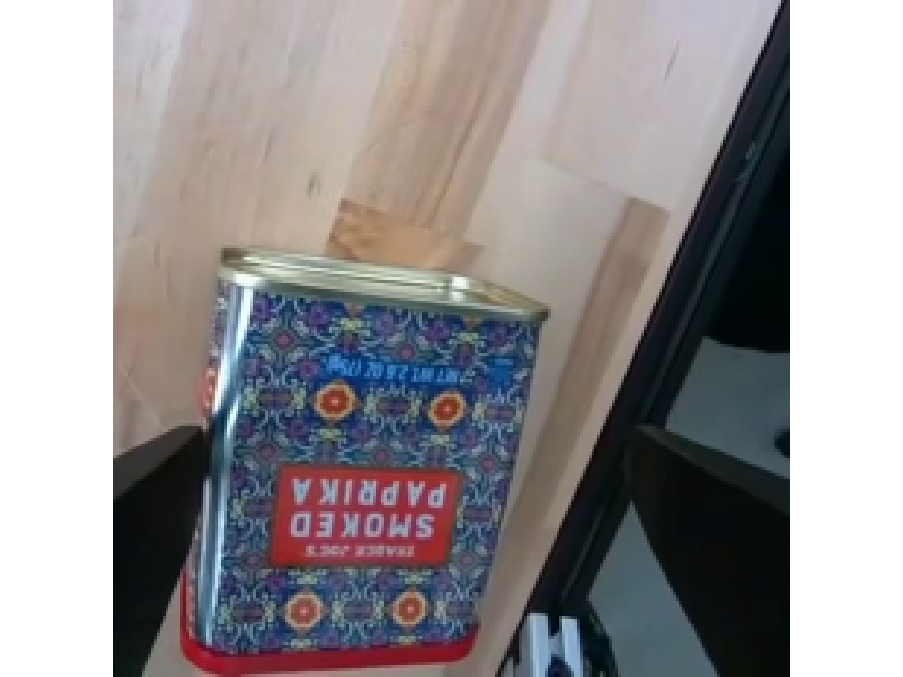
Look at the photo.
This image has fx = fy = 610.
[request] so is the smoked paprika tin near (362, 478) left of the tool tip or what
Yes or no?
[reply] yes
